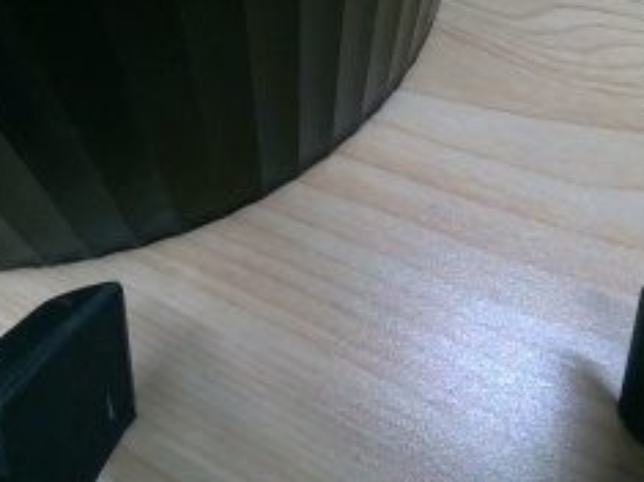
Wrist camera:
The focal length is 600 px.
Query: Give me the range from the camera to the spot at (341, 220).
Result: 0.118 metres
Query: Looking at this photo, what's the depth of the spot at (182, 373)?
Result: 0.102 metres
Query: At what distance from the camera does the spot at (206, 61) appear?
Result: 0.085 metres
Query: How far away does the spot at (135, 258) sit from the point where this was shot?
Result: 0.113 metres
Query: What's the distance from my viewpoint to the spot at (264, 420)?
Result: 0.098 metres
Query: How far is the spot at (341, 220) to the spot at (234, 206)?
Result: 0.021 metres
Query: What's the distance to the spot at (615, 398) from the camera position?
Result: 0.099 metres
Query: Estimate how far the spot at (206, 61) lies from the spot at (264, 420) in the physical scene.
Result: 0.057 metres
